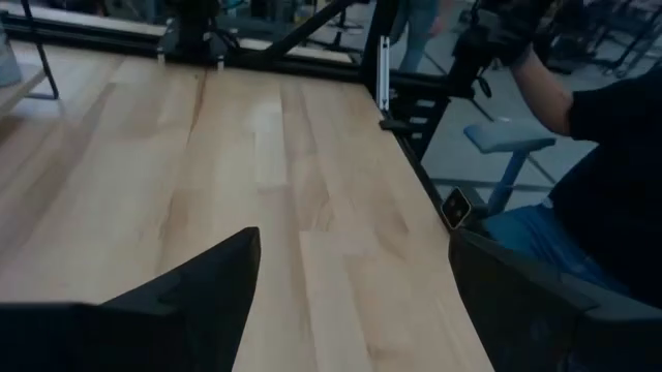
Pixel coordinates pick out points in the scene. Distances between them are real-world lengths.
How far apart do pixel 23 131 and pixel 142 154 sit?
14.2cm

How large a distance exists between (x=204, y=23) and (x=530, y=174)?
2.38 m

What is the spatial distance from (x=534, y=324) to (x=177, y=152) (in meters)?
0.45

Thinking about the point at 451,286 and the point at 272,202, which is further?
the point at 272,202

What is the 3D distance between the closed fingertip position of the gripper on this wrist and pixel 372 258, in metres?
0.27

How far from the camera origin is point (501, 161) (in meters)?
2.44

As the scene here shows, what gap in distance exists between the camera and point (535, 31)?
0.59 meters

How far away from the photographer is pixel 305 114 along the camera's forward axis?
592mm

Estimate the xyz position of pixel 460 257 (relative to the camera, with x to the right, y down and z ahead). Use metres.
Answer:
(0.039, 0.021, 0.102)

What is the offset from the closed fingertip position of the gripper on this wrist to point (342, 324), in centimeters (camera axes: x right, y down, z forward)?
(-0.1, 10.6, 19.8)

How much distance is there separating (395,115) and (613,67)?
4.85 meters

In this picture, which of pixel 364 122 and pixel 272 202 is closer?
pixel 272 202

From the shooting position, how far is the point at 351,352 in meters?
0.29

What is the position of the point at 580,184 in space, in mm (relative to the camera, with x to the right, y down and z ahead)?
(479, -9, 642)

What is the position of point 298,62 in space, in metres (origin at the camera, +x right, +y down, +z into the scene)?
(-0.075, -0.273, 0.721)

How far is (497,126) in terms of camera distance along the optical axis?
2.651ft

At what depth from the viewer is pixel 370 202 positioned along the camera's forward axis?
1.472ft

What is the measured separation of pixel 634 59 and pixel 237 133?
5.24 metres

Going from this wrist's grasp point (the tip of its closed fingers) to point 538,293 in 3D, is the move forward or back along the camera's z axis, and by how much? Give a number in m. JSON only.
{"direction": "back", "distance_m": 0.039}

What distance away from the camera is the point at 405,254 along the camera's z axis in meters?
0.39

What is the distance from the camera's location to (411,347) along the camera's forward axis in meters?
0.30

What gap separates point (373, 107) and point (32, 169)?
0.53 meters

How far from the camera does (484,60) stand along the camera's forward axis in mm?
764

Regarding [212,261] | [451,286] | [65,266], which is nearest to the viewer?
[212,261]

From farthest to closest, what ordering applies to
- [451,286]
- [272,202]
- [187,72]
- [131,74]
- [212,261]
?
1. [187,72]
2. [131,74]
3. [272,202]
4. [451,286]
5. [212,261]

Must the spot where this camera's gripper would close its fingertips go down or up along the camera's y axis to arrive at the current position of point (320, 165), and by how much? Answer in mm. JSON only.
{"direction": "up", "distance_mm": 53}
